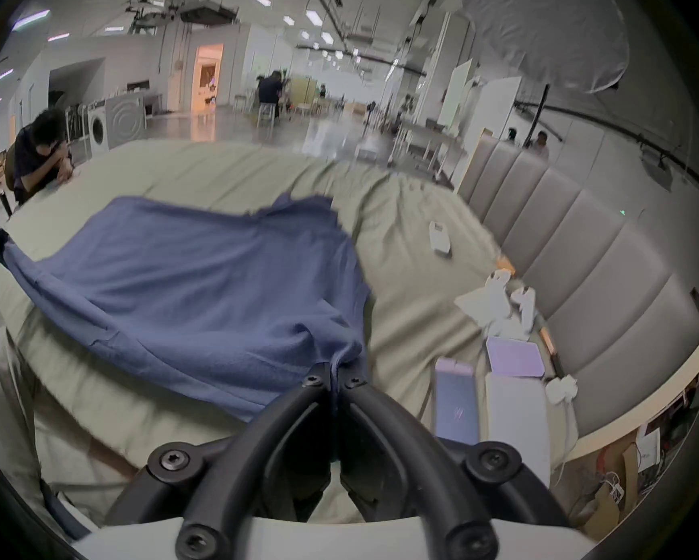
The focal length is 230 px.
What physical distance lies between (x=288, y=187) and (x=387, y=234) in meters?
0.323

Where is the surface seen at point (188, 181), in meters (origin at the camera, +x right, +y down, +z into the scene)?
(-0.471, -0.287, 0.519)

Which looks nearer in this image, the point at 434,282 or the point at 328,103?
the point at 434,282

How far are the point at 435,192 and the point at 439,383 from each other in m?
0.873

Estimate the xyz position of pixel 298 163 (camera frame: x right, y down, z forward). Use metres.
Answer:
(-0.192, -0.443, 0.782)

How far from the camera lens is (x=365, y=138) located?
14.251 ft

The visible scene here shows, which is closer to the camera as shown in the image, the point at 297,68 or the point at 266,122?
the point at 266,122

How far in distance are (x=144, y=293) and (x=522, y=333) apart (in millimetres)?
713

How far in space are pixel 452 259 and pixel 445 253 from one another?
2.4cm

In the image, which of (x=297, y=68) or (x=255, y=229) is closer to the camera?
(x=255, y=229)

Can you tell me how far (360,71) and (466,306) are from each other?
24.245 ft

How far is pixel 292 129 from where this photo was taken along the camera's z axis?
371.7 cm

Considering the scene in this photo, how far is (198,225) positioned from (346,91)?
7.222 metres

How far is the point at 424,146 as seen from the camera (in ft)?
14.977

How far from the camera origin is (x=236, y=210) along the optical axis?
1.535 feet

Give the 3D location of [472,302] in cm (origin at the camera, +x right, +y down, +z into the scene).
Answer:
(25.9, 4.9, 43.6)

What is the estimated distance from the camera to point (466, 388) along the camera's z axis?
290 mm

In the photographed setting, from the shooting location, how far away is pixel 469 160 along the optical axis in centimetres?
90.1

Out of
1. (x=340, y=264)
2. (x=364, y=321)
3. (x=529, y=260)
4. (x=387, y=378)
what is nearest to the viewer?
(x=387, y=378)

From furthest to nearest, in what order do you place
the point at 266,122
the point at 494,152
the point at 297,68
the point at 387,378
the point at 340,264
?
the point at 297,68, the point at 266,122, the point at 494,152, the point at 340,264, the point at 387,378

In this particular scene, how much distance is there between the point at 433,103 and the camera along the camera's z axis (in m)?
4.100

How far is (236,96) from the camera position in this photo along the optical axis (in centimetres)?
413.0

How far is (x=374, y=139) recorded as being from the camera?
4621 mm
